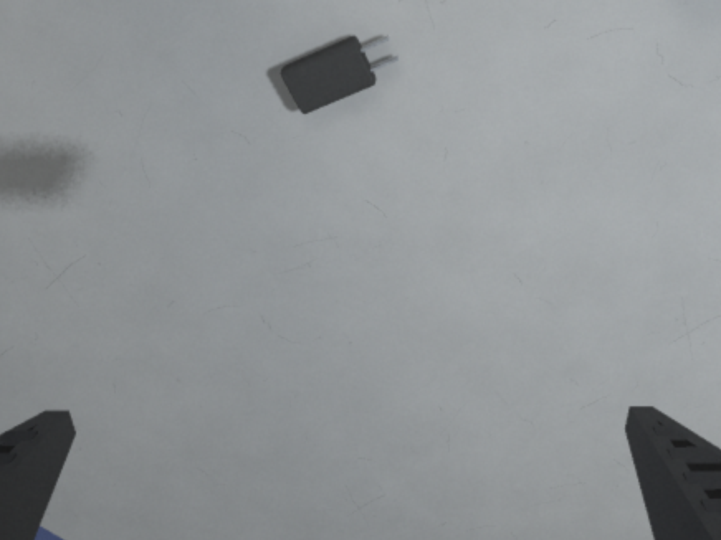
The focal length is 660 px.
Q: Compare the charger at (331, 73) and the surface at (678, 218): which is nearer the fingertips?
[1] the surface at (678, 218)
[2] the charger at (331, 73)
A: [2]
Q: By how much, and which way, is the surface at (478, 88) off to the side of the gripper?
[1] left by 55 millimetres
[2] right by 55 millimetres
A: [2]
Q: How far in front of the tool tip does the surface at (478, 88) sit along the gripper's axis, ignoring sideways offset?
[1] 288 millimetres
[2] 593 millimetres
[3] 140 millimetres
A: [1]
